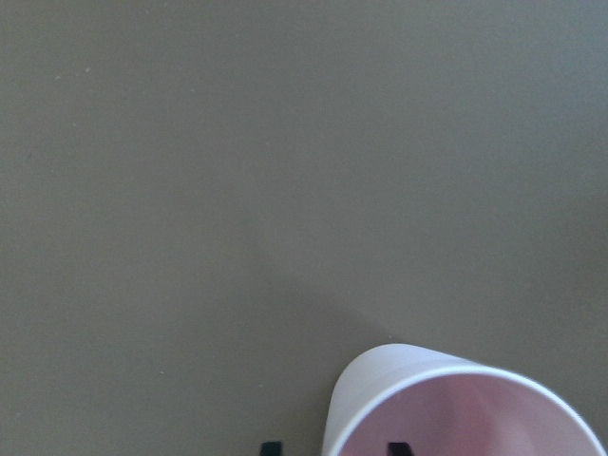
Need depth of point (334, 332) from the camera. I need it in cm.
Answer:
19.3
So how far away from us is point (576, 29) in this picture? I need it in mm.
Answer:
204
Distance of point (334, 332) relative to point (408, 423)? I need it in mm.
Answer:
54
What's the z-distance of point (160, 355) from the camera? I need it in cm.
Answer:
19.1
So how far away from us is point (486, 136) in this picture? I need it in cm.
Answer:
20.0
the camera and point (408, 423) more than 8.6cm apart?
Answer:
Yes
